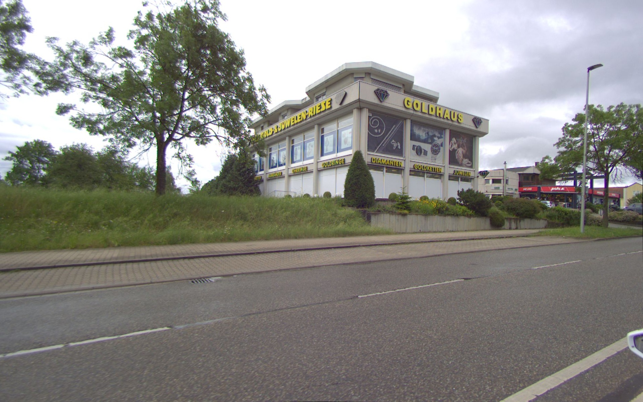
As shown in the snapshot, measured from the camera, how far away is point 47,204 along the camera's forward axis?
526 inches

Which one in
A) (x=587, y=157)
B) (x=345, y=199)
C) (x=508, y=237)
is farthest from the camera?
(x=587, y=157)

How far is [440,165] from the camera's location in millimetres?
31801

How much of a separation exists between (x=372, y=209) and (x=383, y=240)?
6.76m

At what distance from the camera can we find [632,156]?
20999 mm

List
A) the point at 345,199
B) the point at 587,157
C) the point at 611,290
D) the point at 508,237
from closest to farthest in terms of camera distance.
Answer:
the point at 611,290
the point at 508,237
the point at 345,199
the point at 587,157

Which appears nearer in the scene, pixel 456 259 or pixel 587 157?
pixel 456 259

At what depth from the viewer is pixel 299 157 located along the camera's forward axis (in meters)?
35.4

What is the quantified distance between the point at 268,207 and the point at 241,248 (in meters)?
7.42

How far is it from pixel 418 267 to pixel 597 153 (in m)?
24.1

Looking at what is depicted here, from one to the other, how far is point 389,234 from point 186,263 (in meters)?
10.4

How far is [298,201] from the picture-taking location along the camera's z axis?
19.3 meters

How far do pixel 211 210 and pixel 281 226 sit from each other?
3.73m

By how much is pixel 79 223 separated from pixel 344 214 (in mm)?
12740

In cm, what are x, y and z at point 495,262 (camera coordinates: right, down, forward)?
(483, 161, 932)

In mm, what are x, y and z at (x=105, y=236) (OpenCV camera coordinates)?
(-7585, 1093, 11460)

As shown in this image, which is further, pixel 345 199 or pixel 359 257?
pixel 345 199

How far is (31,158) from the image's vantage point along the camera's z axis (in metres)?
64.7

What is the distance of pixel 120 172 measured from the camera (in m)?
79.3

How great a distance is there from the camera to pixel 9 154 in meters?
66.0

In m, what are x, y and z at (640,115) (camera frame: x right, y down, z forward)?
(20.19, -5.37, 21.06)

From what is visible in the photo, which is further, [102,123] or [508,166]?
[508,166]

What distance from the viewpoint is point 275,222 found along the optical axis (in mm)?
16564
